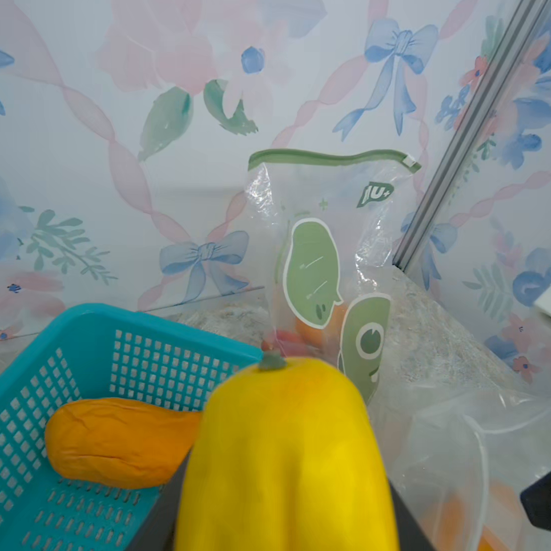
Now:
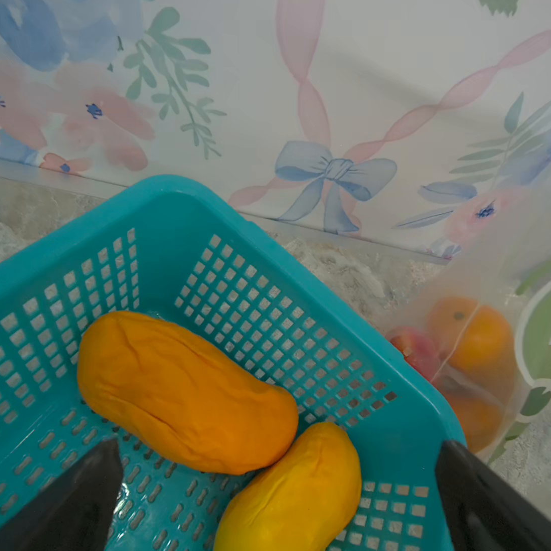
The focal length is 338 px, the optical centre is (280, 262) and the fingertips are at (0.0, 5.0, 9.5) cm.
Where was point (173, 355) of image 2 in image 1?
[109, 413]
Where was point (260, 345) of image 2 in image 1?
[176, 388]
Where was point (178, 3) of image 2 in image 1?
[51, 205]
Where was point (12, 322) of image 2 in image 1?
out of view
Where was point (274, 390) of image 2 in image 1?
[192, 412]
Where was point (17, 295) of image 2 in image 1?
out of view
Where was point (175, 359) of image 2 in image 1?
[111, 415]
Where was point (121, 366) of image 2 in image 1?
[75, 434]
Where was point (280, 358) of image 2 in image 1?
[191, 390]
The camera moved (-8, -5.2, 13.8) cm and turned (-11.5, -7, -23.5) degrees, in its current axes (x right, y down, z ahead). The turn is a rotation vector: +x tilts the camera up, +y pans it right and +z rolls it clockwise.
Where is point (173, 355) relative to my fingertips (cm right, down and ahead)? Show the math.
Match in image 1: (109, 413)
Lens distortion: small, but non-square pixels can throw off triangulation
Depth ≈ 20.6 cm
Right of the camera ≈ -6.5 cm
Down from the camera ≈ 5.3 cm
Offset = (right, down, depth) - fingertips = (-6.5, 5.3, 20.6) - (0.0, 5.0, 9.5) = (-6.5, 0.3, 11.1) cm
Is that point where the fingertips would close? no
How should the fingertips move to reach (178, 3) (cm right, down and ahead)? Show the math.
Match in image 1: (51, 205)
Lens distortion: small, but non-square pixels can throw off triangulation
Depth ≈ 23.3 cm
Right of the camera ≈ -7.0 cm
Down from the camera ≈ -16.8 cm
Offset = (right, down, depth) - fingertips = (-7.0, -16.8, 23.3) - (0.0, 5.0, 9.5) = (-7.0, -21.8, 13.8) cm
Is that point where the fingertips would close? no
